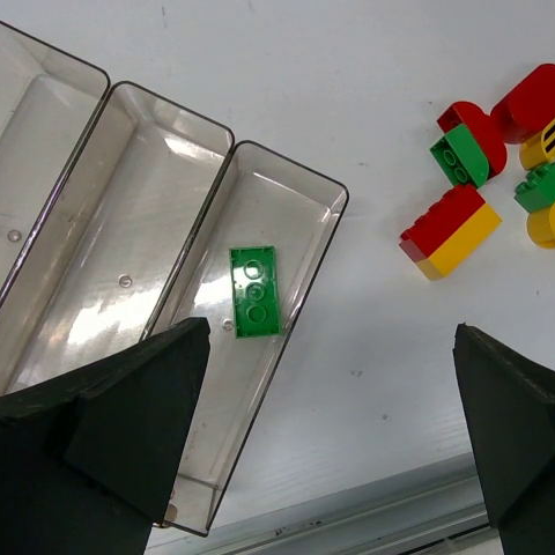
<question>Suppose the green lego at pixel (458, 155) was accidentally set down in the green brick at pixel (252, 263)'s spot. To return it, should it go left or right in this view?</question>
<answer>right</answer>
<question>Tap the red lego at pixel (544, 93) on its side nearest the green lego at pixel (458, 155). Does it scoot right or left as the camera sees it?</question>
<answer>right</answer>
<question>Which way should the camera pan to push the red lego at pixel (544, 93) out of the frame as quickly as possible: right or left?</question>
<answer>left</answer>
